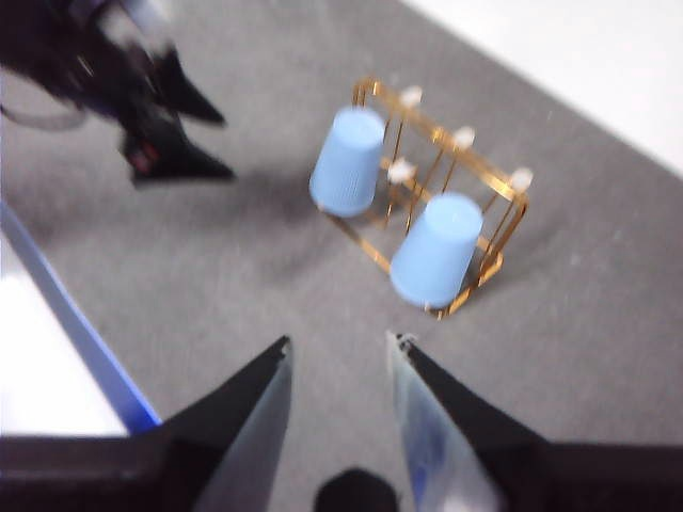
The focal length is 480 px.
- How far is the blue strip @ (86,341) from me, looking through this camera?
- Approx. 503 mm.
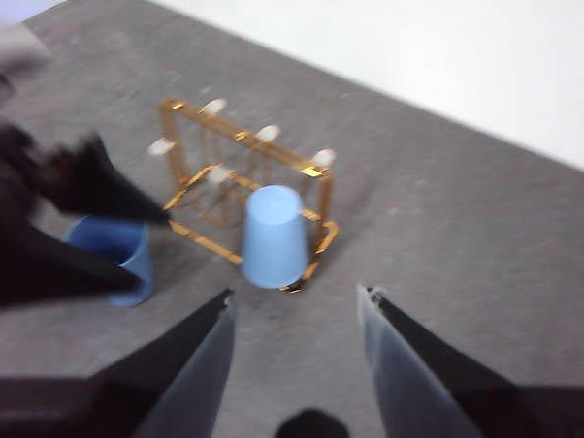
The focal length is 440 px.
- How far is the rack @ (183,110) from me, looking through this camera?
- Approx. 516 mm.
